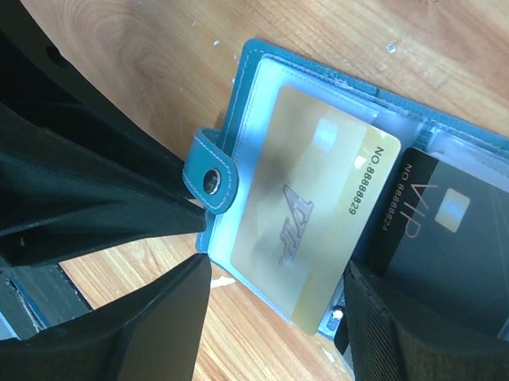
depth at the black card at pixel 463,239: 11.6 centimetres
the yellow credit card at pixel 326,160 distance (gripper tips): 4.4 centimetres
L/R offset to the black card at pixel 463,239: 5.9 centimetres to the right
